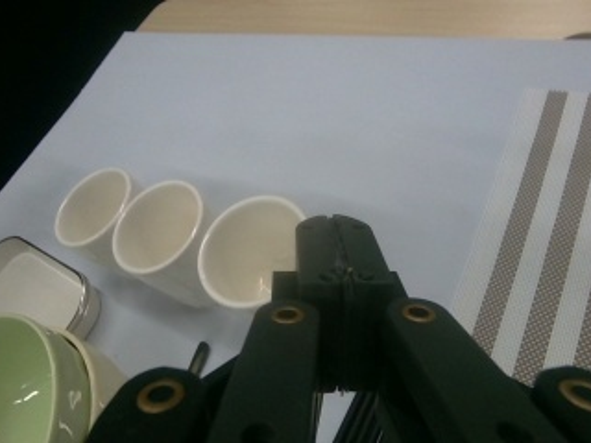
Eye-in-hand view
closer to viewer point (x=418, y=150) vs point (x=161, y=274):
Point (x=161, y=274).
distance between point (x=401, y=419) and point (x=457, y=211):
20.0 cm.
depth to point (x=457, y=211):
24.8 cm.
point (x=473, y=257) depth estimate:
23.0 cm.
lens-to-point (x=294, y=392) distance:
5.3 cm.
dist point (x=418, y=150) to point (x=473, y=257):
8.8 cm.
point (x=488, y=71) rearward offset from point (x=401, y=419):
22.2 cm.
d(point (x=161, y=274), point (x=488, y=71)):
26.5 cm.
